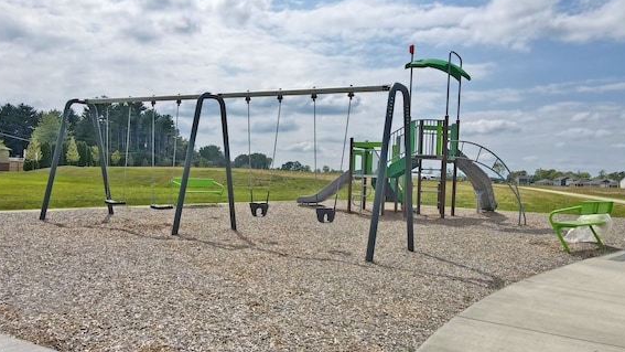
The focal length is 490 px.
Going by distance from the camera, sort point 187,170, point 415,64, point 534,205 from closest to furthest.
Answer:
point 187,170 < point 415,64 < point 534,205

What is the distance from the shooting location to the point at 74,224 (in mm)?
10680

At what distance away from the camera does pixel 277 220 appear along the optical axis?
13195mm

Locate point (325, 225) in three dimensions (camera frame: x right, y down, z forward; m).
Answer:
(0.33, 1.26, 12.42)

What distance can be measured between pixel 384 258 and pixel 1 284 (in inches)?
206

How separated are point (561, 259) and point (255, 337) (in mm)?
6554

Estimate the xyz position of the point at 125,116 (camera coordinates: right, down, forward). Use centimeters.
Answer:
(-1975, -627, 5163)

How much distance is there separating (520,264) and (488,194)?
9.49 meters

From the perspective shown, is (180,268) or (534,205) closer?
(180,268)

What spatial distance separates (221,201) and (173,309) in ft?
56.2

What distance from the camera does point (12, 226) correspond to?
32.6 ft

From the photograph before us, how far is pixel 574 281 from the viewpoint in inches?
262

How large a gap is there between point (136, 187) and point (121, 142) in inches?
1390

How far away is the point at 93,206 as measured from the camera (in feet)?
50.6

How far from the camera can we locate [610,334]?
438cm

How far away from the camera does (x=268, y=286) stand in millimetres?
5718

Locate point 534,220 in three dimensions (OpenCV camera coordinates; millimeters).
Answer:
(6863, 1369, 15331)

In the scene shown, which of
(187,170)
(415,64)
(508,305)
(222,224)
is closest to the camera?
(508,305)

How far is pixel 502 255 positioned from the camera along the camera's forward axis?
8.64 meters

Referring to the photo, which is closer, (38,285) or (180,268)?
(38,285)

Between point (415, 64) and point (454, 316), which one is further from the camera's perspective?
point (415, 64)

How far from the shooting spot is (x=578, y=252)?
9365 millimetres

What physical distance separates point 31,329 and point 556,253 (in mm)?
8518
